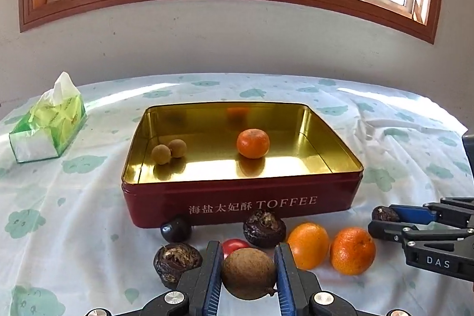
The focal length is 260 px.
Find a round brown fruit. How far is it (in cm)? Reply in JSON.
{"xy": [248, 273], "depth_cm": 10.2}
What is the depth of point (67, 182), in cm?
26.5
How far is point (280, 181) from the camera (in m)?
0.222
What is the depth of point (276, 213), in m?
0.246
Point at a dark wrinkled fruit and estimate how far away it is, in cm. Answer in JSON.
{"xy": [176, 262], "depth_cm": 17.7}
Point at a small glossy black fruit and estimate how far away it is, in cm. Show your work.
Pixel: (176, 229)
Endpoints: (163, 238), (190, 223)
Apparent span = √((190 - 163)² + (238 - 223)²) = 31 px
True span ≈ 2.7 cm
Distance from the camera = focal length × true span / apparent span = 260 × 2.7 / 31 = 22.6 cm
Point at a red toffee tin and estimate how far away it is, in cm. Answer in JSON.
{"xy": [242, 202], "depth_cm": 22.8}
